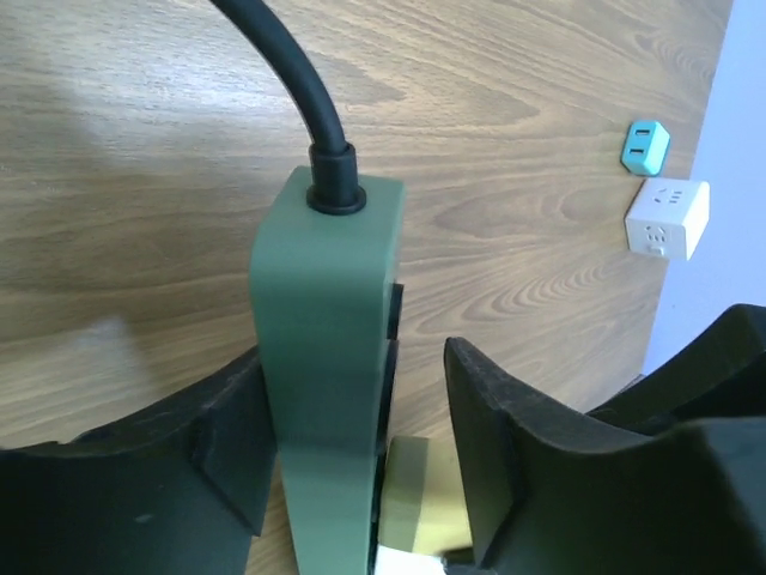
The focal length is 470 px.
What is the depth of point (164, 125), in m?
0.16
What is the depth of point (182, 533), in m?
0.08
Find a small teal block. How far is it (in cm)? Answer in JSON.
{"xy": [648, 143], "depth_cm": 42.4}
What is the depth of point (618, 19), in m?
0.37
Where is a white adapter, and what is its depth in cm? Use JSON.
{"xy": [666, 221], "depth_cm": 45.9}
